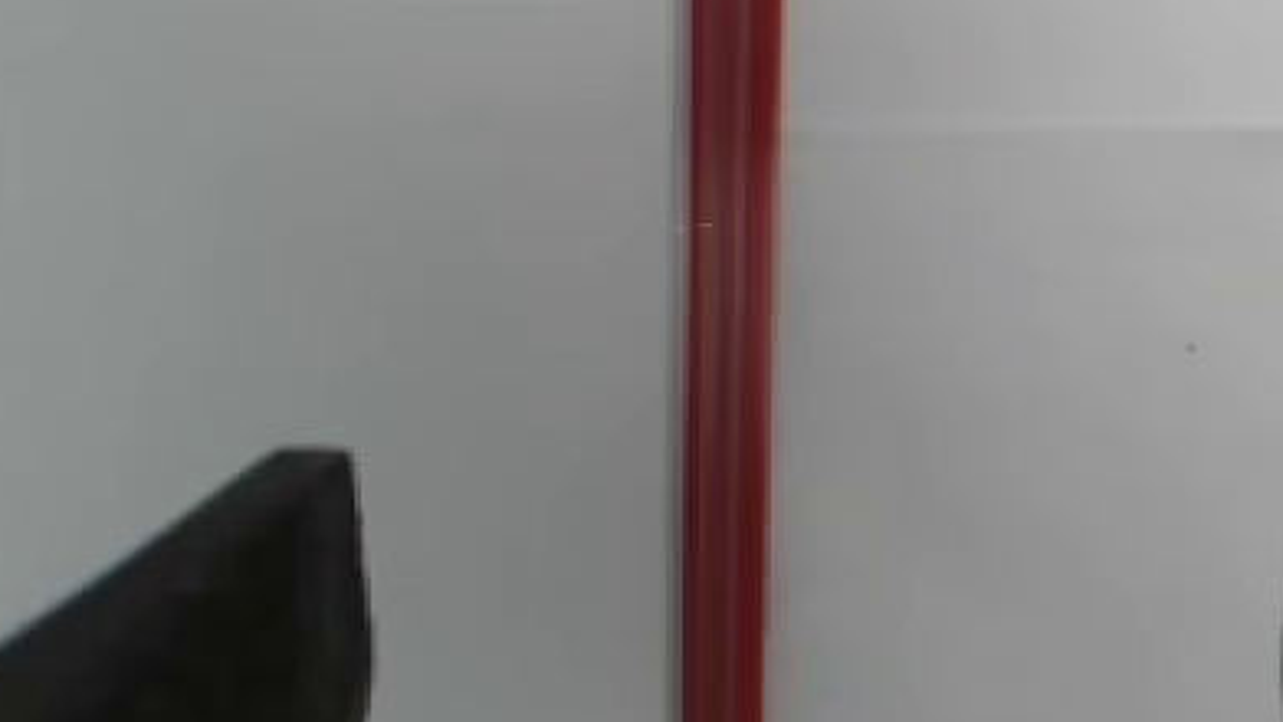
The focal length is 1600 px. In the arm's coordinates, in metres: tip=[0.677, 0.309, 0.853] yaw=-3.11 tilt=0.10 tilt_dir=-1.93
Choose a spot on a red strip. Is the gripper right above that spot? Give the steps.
Red strip: pixel (730, 264)
Where the gripper would land: (799, 250)
Error right in the picture ≈ -0.009 m
Error up in the picture ≈ -0.001 m
Picture right, in the arm's axes = (cos(yaw), sin(yaw)) = (cos(-3.11), sin(-3.11)) = (-1.000, -0.032)
Picture up, in the arm's axes = (-sin(yaw), cos(yaw)) = (0.032, -1.000)
Move = error right × picture right + error up × picture up = -0.009 × (-1.000, -0.032) + (-0.001) × (0.032, -1.000) = (0.009, 0.001) m
Target = tip + move = (0.677, 0.309) + (0.009, 0.001) = (0.686, 0.310) m
Distance to move = √(0.009² + 0.001²) = 0.009 m
Lined up (within 0.02 m)? 0.009 < 0.02, so yes
